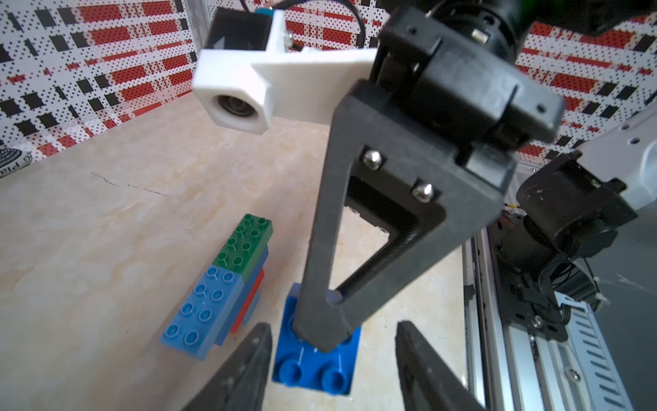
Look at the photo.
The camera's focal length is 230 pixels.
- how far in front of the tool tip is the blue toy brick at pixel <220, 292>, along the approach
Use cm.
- 8.2cm
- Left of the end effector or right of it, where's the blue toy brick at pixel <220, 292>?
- left
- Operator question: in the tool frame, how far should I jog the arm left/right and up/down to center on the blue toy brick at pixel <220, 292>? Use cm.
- left: 9.6cm and down: 6.6cm
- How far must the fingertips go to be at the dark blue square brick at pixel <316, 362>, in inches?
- 0.5in
